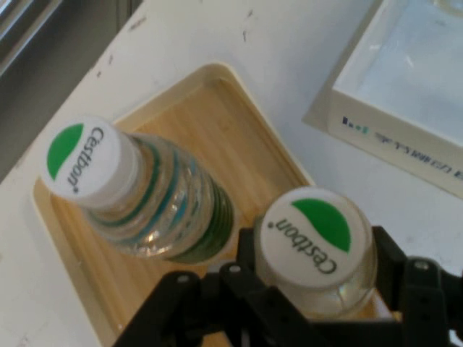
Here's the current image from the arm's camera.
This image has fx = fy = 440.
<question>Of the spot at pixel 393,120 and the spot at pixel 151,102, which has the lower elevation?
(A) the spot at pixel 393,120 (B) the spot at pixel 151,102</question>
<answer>B</answer>
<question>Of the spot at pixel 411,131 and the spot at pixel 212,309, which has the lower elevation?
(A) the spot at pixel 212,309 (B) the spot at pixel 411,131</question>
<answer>B</answer>
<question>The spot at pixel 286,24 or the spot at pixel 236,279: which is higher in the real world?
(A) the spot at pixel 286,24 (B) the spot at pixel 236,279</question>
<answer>B</answer>
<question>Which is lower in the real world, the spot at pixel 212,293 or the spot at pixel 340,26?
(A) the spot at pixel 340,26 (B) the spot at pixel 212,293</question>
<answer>A</answer>
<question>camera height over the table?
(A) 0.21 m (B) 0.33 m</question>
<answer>B</answer>
